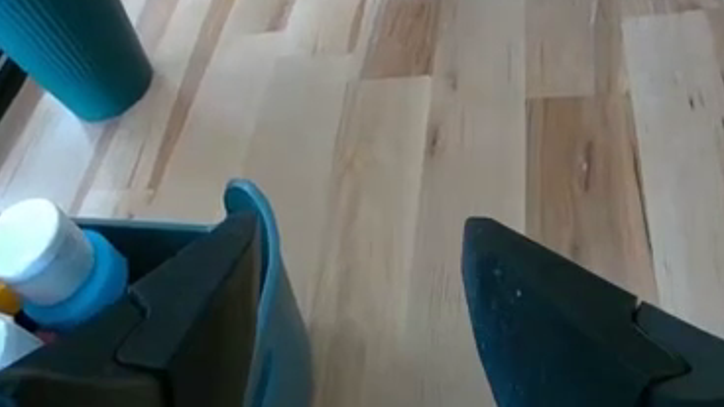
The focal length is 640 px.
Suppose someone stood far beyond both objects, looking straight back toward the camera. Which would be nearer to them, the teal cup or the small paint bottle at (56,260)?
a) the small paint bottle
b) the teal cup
b)
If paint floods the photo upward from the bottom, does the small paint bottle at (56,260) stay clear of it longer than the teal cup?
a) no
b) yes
a)
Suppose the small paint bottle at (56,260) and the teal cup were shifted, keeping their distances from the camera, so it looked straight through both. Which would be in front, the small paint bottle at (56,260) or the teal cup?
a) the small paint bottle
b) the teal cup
a)
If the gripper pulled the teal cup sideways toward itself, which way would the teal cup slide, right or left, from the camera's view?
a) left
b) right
b)
